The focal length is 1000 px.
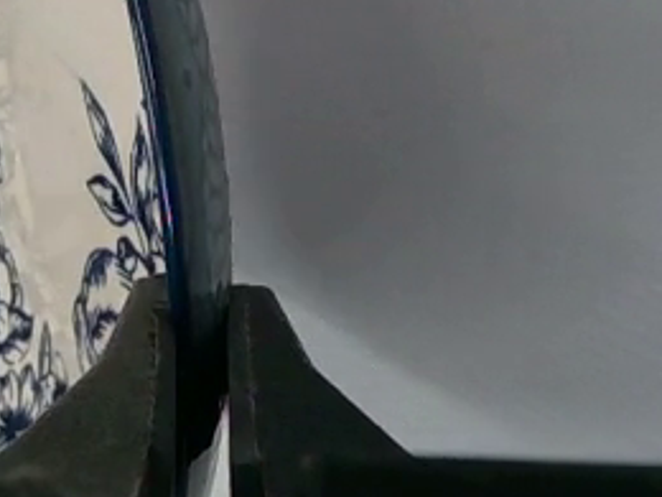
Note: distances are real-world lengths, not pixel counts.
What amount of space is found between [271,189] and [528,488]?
28.7cm

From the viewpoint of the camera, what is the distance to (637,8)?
0.797 ft

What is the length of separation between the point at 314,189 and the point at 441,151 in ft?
0.15

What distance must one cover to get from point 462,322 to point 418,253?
0.074ft

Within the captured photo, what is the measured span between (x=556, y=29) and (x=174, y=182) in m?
0.16

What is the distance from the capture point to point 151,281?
0.448 feet

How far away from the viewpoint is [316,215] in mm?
312

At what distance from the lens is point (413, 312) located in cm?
29.8

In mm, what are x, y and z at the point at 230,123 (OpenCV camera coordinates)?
(-33, -41, 326)

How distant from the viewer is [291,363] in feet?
0.35

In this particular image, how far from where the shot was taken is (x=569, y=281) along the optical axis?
0.878 ft

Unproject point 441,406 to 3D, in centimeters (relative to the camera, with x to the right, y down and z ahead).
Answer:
(3.1, 4.5, 29.9)

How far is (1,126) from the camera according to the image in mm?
244

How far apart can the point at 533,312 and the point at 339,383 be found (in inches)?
2.82

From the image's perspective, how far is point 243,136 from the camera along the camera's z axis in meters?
0.32

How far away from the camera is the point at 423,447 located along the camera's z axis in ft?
1.00

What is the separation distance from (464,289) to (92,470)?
0.21 m

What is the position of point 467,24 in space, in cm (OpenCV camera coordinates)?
(3.6, -6.0, 27.0)
